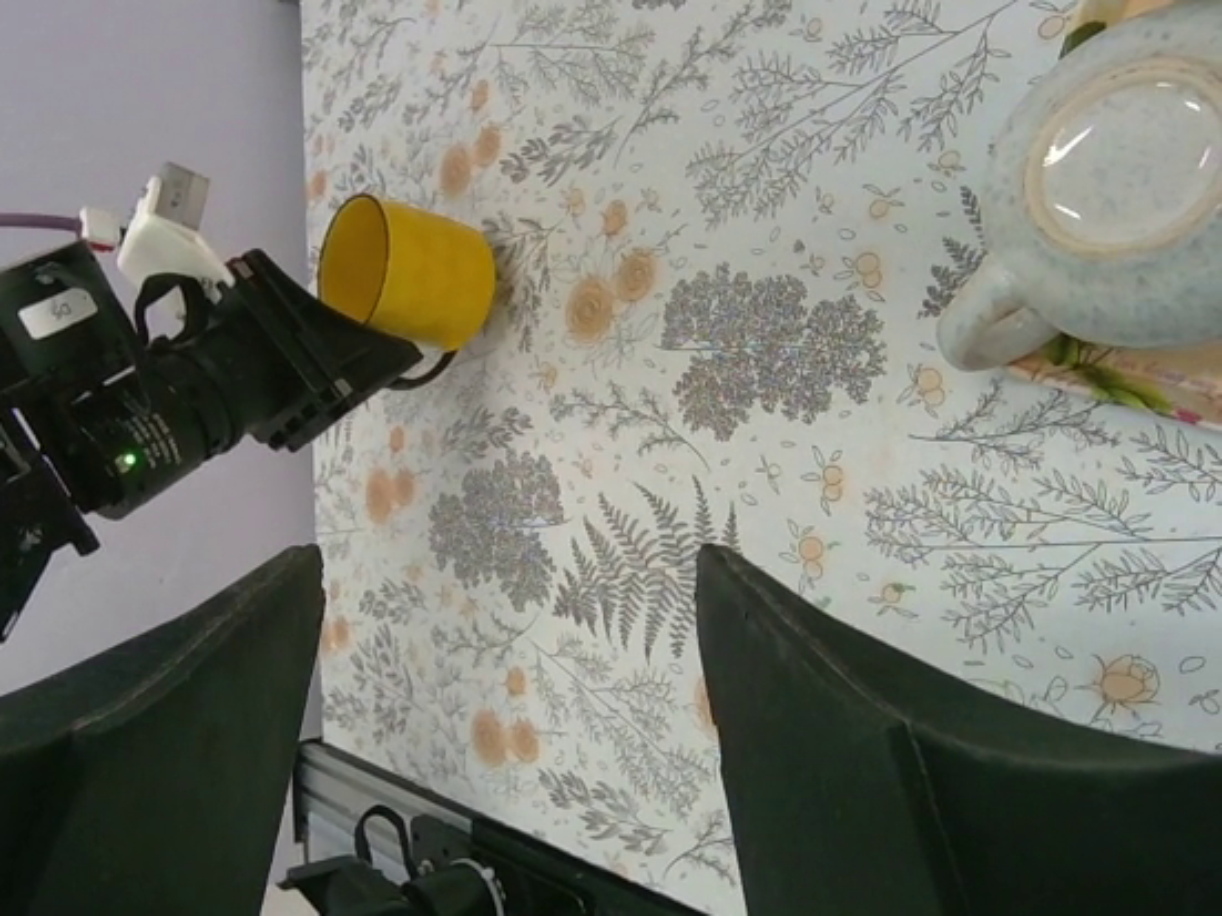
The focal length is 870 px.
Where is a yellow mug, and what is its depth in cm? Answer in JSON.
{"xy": [409, 271], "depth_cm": 51.0}
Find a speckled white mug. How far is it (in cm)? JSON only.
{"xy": [1103, 198], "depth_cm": 23.5}
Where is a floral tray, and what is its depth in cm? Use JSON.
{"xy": [1176, 382], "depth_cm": 29.4}
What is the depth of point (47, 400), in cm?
37.6
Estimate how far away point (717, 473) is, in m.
0.451
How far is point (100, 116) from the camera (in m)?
0.765
